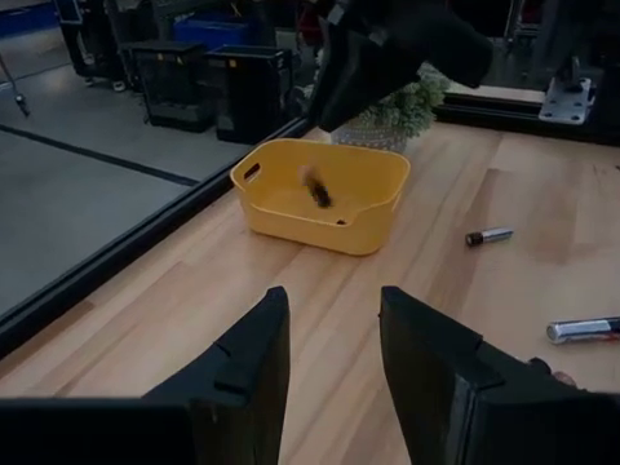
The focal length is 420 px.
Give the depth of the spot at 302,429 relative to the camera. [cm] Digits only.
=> 24.7
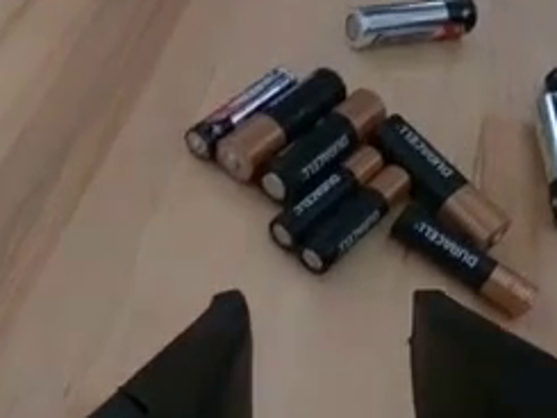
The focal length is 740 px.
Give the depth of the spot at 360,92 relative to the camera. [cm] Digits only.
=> 23.4
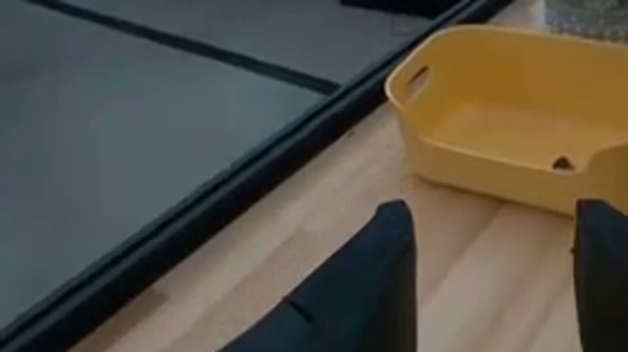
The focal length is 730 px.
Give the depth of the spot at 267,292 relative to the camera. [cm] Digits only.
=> 38.6
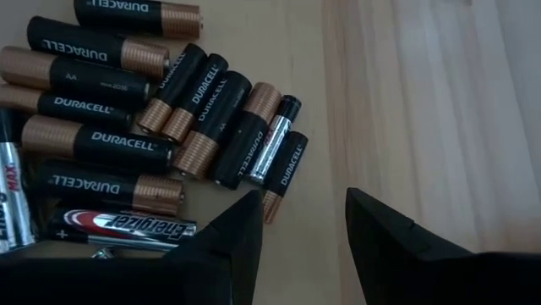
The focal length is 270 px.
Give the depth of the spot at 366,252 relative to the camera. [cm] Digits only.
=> 8.3
